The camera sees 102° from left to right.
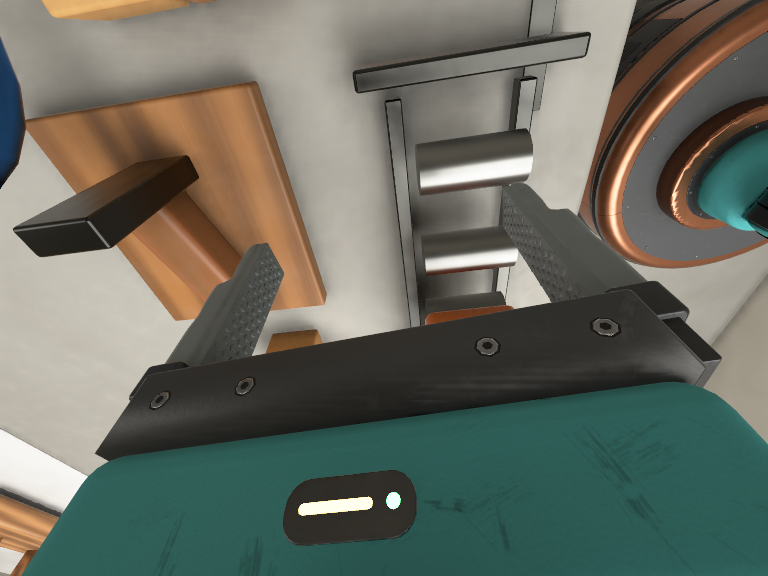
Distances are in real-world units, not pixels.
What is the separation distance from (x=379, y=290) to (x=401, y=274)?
0.041 meters

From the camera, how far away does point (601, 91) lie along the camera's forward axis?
29.5 cm

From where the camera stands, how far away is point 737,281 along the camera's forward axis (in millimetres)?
1442

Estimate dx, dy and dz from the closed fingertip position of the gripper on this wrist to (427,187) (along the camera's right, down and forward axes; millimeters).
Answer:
(37, -59, 115)

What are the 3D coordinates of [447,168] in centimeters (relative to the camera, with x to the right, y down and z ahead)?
(5.2, -9.7, 25.4)

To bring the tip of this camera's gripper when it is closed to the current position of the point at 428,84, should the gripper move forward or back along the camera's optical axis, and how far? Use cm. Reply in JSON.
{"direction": "forward", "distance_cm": 14.0}

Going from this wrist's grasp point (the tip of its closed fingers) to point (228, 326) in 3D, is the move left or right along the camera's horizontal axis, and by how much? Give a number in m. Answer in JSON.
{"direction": "left", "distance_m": 0.055}

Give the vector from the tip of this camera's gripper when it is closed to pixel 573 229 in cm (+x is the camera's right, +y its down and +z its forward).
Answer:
(6.1, 0.7, -5.0)

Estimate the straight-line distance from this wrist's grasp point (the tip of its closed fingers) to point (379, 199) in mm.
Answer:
223

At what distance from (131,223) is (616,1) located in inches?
16.56

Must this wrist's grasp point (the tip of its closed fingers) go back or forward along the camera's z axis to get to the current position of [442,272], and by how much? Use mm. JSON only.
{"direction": "forward", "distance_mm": 172}

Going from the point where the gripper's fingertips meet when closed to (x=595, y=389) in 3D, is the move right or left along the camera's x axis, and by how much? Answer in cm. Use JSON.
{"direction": "right", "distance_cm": 3.4}

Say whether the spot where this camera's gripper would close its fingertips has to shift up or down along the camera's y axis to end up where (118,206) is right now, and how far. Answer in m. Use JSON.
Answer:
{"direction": "up", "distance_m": 0.032}

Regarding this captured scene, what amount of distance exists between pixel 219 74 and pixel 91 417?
2.466 ft

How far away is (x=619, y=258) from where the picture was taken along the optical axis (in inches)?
3.38

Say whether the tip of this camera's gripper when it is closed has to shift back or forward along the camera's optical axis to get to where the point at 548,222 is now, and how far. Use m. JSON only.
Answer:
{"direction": "back", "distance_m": 0.045}

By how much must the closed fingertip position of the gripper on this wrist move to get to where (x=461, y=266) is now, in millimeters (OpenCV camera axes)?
(78, 4, 165)

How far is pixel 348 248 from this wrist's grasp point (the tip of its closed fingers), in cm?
25.6

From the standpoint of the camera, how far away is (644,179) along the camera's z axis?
0.693 metres

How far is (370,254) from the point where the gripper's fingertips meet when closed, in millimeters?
258
